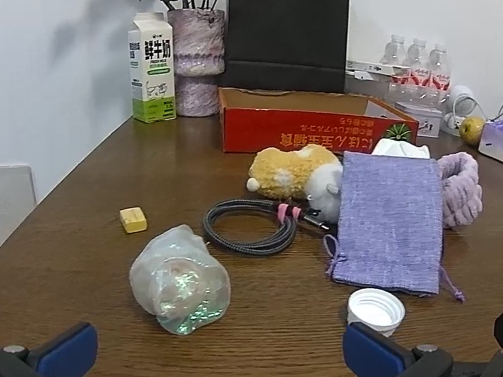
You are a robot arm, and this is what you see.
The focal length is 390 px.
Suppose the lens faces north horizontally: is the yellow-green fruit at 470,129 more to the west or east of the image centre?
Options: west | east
east
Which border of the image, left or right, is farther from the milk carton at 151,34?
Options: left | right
right
